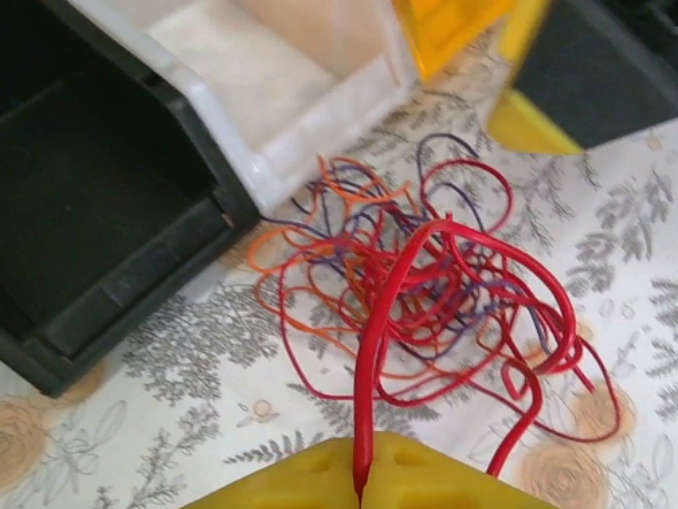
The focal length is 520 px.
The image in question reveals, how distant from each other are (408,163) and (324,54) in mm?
87

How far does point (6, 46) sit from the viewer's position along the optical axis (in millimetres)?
282

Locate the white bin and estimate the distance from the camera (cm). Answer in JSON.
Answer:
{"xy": [333, 137], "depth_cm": 27.7}

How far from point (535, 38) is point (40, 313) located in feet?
0.803

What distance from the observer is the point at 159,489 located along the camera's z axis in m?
0.223

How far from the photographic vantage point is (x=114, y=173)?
0.954 feet

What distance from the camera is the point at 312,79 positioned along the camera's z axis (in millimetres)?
329

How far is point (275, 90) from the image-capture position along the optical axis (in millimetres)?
324

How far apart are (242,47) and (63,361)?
222mm

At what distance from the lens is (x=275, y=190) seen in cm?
25.1

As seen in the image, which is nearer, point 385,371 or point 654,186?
point 385,371

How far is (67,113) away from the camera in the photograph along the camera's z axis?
309 mm

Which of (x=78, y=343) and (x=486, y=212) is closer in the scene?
(x=78, y=343)

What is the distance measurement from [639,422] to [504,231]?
115 millimetres

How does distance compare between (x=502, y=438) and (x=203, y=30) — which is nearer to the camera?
(x=502, y=438)

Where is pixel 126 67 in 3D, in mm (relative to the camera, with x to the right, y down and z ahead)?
(-90, -79, 225)

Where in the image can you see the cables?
[453,285]

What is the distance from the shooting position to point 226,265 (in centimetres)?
27.2

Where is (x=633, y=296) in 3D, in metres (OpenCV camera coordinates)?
(0.155, 0.022, 0.271)
